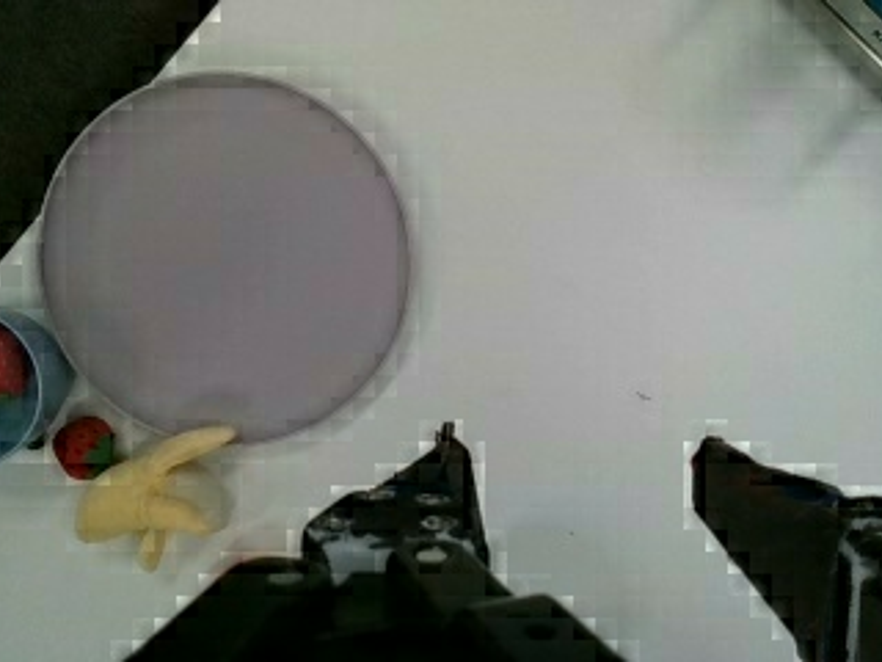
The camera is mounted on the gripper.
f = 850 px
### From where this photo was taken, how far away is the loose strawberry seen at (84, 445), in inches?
20.9

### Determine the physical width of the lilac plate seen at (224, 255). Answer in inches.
9.1

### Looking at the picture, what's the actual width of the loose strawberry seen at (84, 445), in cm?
3.5

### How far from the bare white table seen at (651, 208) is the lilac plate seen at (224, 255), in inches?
11.0

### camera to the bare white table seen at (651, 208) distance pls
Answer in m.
0.559

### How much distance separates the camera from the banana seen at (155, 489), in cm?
51.2

